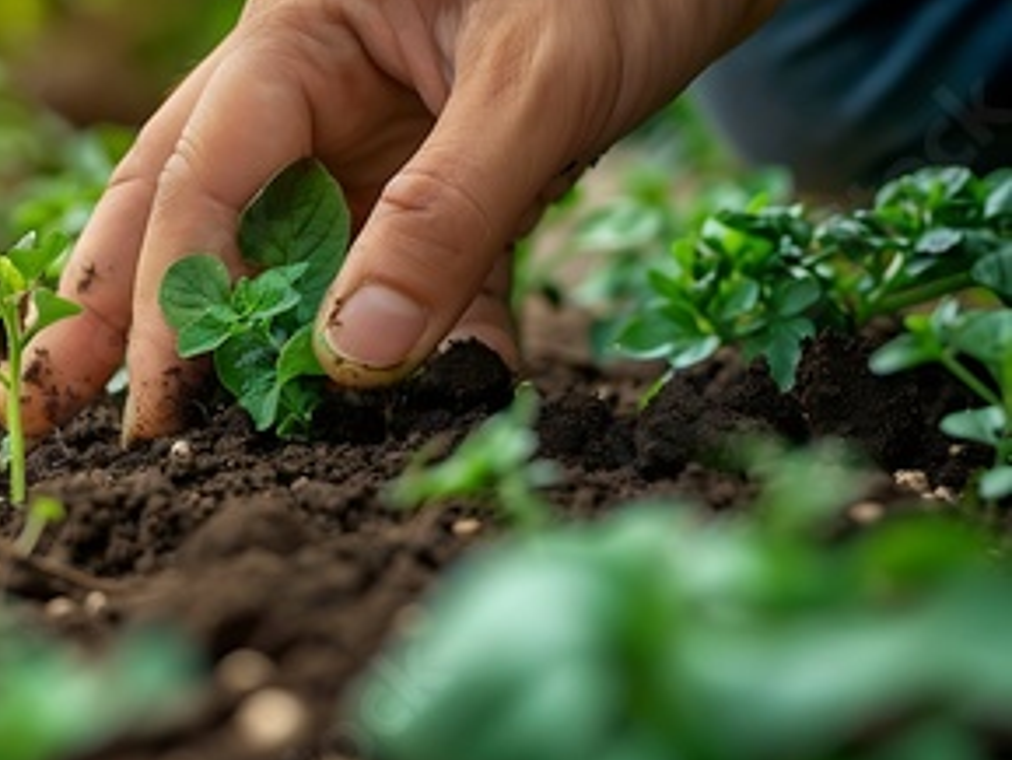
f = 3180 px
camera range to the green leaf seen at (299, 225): 55.4 centimetres.
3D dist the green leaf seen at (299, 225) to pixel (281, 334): 2.2 centimetres.
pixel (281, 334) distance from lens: 54.3 centimetres.
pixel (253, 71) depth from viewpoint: 56.1 centimetres.
